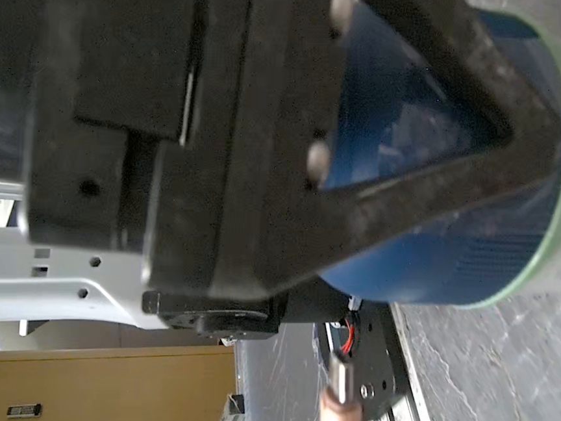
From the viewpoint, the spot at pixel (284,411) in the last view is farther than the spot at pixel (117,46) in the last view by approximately 44.8cm.
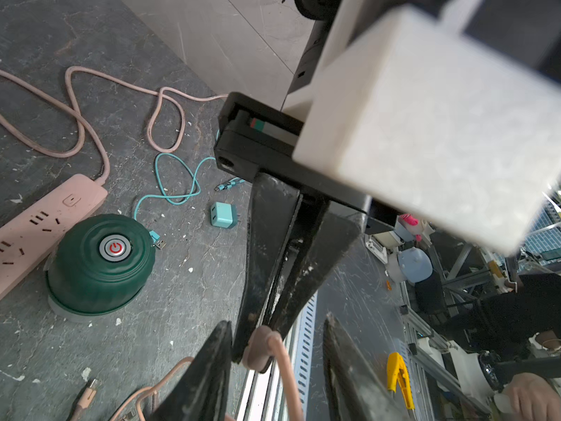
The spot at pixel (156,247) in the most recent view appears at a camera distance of 36.3cm.
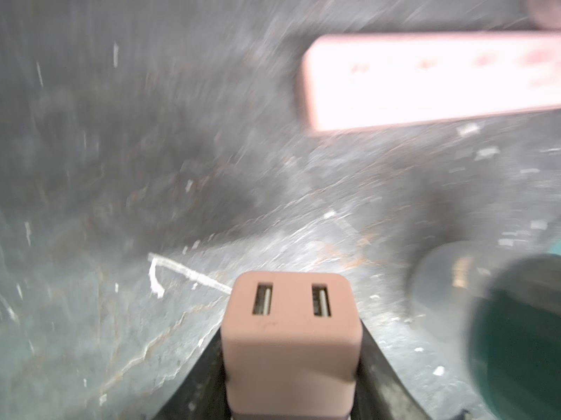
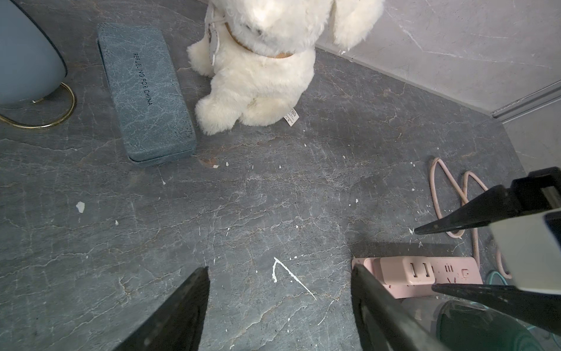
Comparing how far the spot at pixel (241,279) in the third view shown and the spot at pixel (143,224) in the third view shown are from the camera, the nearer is the spot at pixel (241,279) in the third view shown.
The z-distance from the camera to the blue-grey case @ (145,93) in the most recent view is 20.9cm.
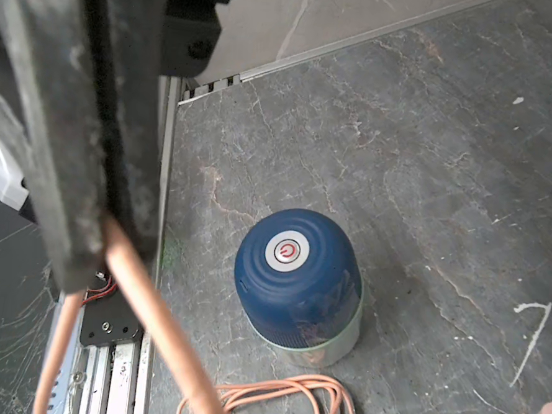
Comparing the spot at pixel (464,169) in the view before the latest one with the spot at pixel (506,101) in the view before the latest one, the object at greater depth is the spot at pixel (506,101) in the view before the latest one.
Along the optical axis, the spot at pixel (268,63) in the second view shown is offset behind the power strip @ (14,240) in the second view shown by 41.4cm.
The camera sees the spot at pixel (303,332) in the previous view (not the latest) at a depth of 22.8cm.
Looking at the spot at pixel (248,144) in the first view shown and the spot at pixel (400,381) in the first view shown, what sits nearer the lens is the spot at pixel (248,144) in the first view shown.
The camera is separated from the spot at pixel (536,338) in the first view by 17.3cm.
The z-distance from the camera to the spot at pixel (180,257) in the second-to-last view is 20.7cm.
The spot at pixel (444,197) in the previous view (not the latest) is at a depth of 39.0cm.
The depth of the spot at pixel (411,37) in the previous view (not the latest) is 41.7cm.
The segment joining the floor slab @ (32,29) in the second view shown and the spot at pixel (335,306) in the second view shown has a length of 78.1cm.
